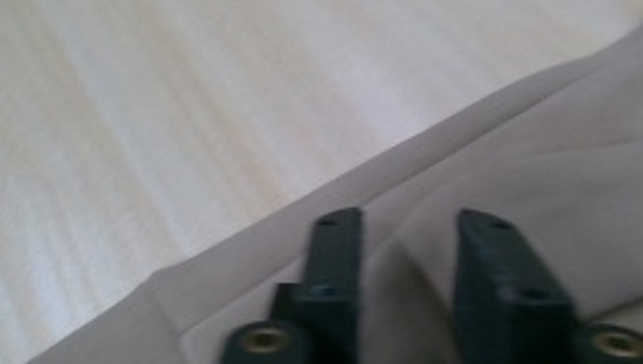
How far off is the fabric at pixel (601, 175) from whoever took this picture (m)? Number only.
0.096

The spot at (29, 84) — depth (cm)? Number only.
16.8

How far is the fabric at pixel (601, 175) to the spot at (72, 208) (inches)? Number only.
5.0

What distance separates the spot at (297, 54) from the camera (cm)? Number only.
16.1

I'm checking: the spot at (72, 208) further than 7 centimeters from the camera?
Yes.

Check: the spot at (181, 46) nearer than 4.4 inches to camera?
No.

